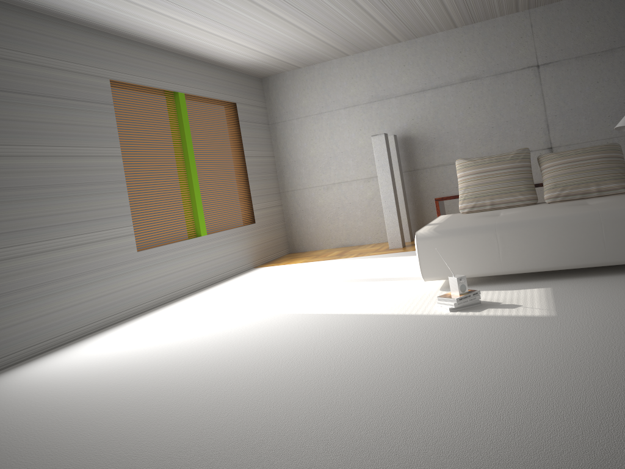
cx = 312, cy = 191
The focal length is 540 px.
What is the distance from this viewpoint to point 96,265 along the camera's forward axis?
17.7 feet

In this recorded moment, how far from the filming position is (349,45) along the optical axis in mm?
8293

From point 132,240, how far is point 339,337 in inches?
123

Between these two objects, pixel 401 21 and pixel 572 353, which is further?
pixel 401 21

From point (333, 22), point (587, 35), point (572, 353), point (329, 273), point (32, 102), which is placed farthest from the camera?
point (587, 35)

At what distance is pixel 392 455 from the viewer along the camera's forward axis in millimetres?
2001

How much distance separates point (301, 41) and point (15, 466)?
6.33 metres

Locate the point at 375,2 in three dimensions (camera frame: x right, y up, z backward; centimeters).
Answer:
(75, 227, -650)

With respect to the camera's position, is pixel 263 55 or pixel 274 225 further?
pixel 274 225

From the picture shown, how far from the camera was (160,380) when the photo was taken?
11.1ft

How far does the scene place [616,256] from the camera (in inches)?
163

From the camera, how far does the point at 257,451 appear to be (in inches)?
87.0

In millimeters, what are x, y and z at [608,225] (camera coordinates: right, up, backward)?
(2270, -258, -4134)

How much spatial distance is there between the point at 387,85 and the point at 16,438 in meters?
7.20

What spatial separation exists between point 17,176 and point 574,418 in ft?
15.0

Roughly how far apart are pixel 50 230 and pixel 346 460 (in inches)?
154

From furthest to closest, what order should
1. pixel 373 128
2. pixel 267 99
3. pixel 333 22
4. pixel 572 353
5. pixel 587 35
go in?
pixel 267 99 > pixel 373 128 > pixel 587 35 > pixel 333 22 > pixel 572 353

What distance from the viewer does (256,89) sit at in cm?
930

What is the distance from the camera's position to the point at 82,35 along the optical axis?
5686 millimetres

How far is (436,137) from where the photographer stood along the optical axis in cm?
850

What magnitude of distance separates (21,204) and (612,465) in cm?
465

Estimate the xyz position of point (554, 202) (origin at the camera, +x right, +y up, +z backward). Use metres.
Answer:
(2.40, -0.11, -5.34)

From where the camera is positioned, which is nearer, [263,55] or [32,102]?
[32,102]
